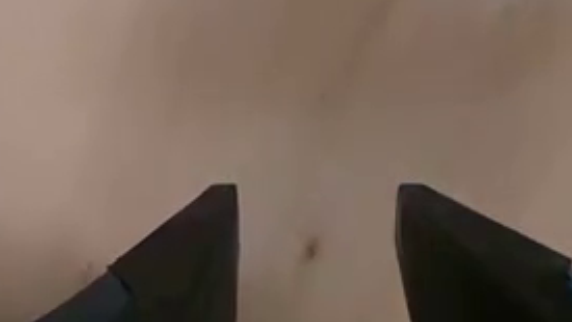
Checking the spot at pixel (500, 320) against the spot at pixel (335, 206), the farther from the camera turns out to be the spot at pixel (335, 206).
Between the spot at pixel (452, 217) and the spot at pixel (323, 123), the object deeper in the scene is the spot at pixel (323, 123).
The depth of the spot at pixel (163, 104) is 14.0 centimeters.
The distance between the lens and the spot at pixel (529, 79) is 13.8 centimeters.
